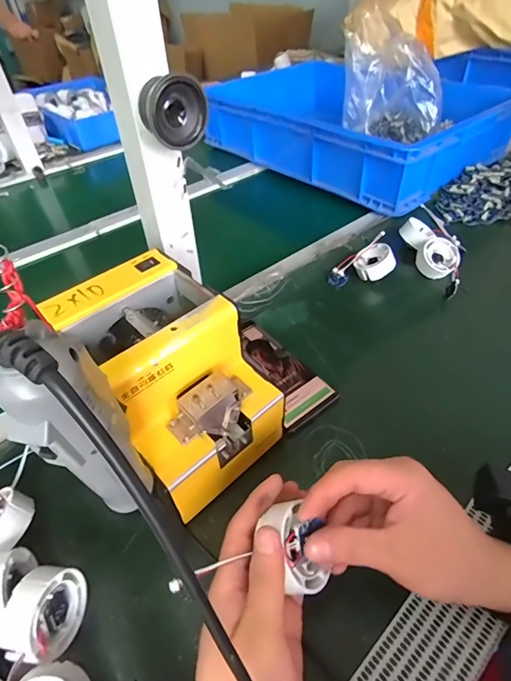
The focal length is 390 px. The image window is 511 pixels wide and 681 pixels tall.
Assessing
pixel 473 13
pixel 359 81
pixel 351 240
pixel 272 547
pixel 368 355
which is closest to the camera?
pixel 272 547

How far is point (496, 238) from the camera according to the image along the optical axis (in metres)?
0.620

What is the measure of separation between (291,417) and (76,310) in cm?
22.8

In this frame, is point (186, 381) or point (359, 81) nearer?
point (186, 381)

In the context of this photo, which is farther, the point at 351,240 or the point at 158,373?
the point at 351,240

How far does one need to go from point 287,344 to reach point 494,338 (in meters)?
0.273

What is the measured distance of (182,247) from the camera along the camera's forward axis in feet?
1.389

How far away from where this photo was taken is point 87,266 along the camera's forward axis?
105.9 centimetres

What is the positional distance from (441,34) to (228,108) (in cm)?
68.8

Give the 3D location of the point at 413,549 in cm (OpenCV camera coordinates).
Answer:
(9.7, 12.8, 23.5)

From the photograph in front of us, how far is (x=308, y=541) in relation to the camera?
24.0 cm

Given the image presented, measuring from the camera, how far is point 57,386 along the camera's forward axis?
0.387ft

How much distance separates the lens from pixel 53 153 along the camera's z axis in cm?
99.1

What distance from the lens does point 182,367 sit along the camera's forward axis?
0.328 meters

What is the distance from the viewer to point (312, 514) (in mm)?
244

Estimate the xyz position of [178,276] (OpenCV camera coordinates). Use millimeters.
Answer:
(-71, -59, 358)

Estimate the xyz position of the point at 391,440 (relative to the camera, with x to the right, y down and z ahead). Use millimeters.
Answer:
(138, 102, 393)

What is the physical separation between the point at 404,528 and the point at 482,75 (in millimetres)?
1312

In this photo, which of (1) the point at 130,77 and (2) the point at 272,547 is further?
(1) the point at 130,77

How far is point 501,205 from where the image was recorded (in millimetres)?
675

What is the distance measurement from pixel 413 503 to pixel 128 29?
1.265ft

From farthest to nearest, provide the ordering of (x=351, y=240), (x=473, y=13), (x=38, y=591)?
(x=473, y=13)
(x=351, y=240)
(x=38, y=591)

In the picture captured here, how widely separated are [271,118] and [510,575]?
2.611ft
